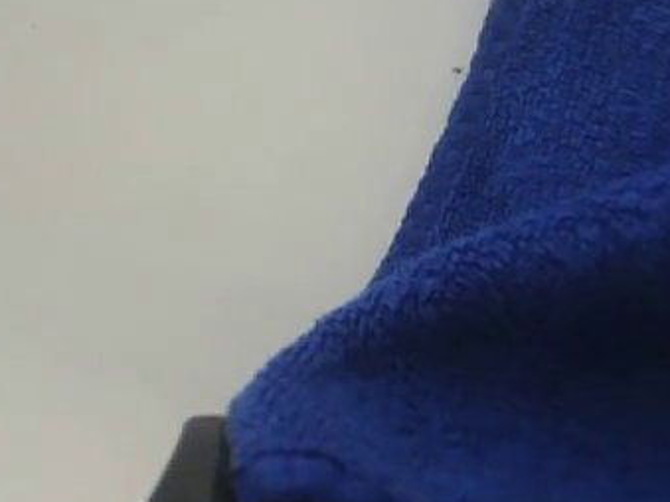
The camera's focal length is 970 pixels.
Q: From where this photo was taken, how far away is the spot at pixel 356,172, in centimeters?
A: 18.9 centimeters
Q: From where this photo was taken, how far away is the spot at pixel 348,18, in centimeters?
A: 19.6 centimeters
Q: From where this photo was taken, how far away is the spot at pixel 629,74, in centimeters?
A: 16.6 centimeters
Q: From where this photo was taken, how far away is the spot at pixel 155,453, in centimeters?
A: 19.9 centimeters
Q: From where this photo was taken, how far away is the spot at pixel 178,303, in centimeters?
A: 20.2 centimeters
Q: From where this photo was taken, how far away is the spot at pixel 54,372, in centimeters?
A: 21.4 centimeters
